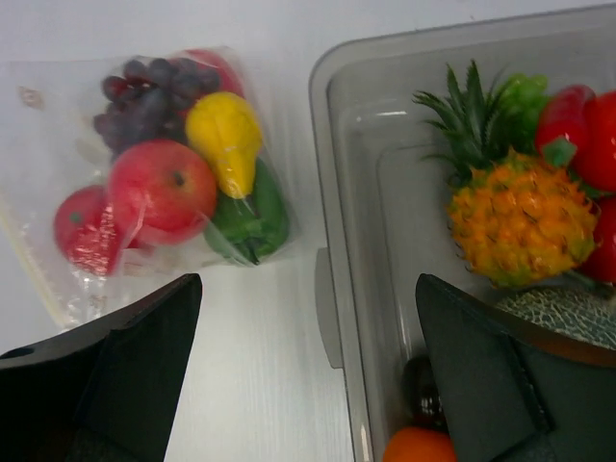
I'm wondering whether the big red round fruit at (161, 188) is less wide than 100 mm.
Yes.
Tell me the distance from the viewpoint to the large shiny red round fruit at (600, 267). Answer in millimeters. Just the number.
310
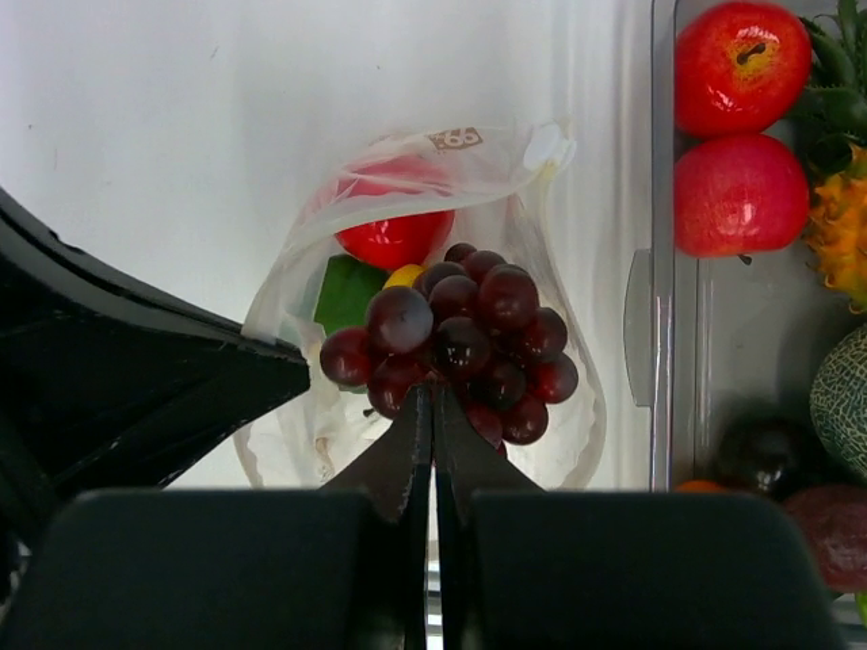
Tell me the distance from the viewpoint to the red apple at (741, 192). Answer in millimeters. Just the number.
297
